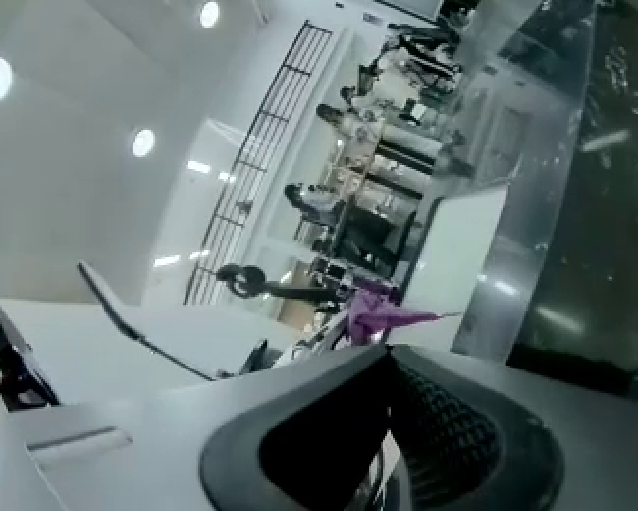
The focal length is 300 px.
depth from camera for the spot at <609, 0>
(in m) Return JSON.
Answer: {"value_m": 0.13}
How far apart, point to point, are the spot at <248, 105> and the spot at <283, 289> in m? Return JSON.
Answer: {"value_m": 5.78}
Quick one: depth of the spot at <283, 289> in m? Return JSON.
Answer: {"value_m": 1.23}
For this image, is the camera closer to the spot at <344, 16> or not, when compared with the spot at <523, 260>? Return JSON.
Answer: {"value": false}
Which would the camera see as farther away: the spot at <181, 52> or the spot at <248, 105>? Return JSON.
Answer: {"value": "spot at <248, 105>"}
Find the distance between the spot at <558, 73> and the camera. (in m) Return JSON.
Answer: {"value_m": 0.19}
